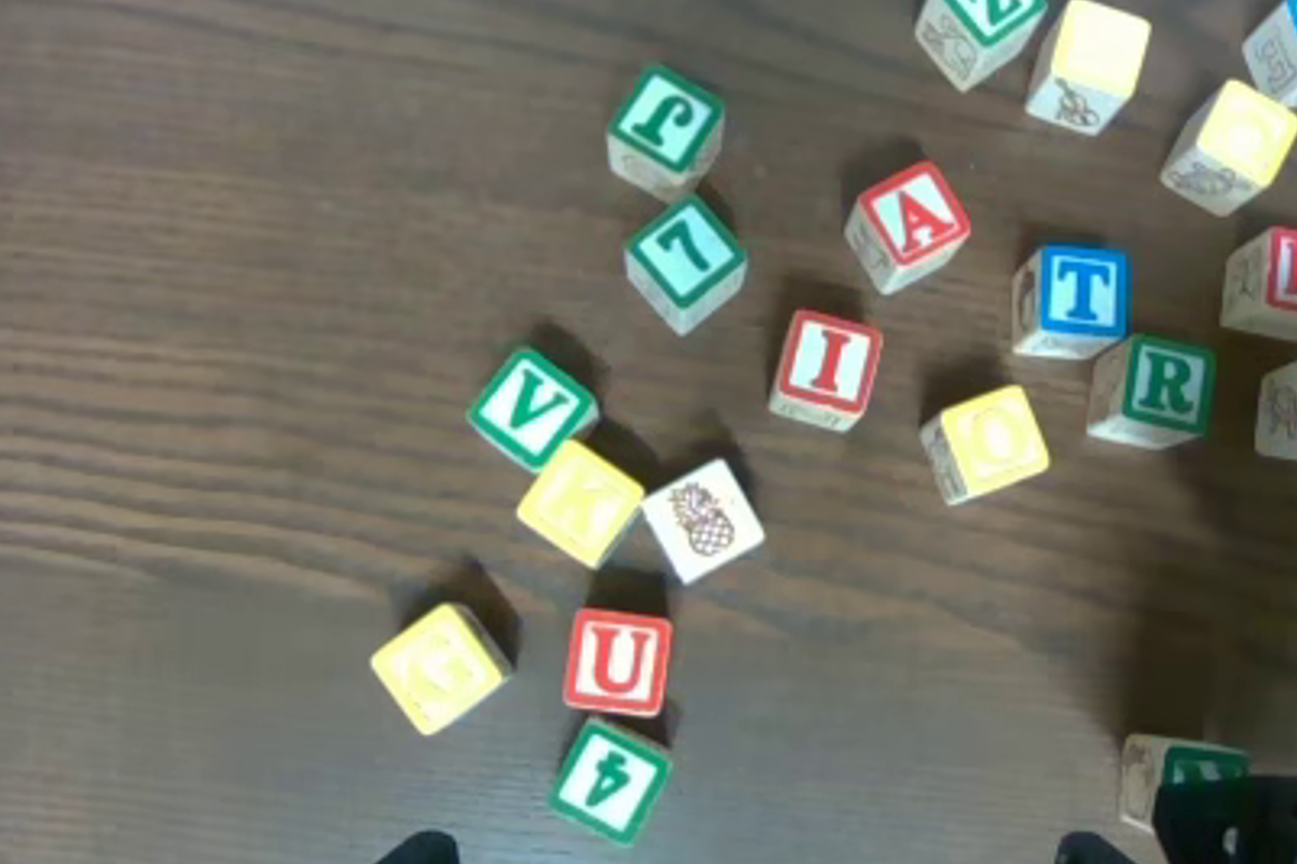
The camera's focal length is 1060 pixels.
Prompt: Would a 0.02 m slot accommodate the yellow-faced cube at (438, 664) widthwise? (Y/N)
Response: N

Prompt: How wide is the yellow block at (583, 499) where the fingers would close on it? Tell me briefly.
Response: About 0.031 m across.

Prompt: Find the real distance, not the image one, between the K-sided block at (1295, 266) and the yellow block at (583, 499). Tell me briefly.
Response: About 0.254 m.

